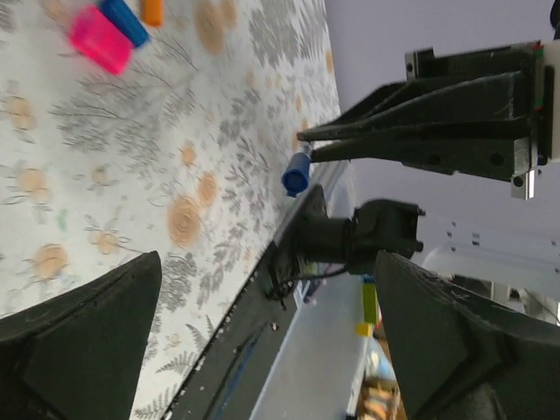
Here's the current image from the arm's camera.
What's the fingertip-to-target distance if the target is the pink highlighter seen at x=100, y=41? Answer in cm. Tell me briefly.
It's 16.5 cm.
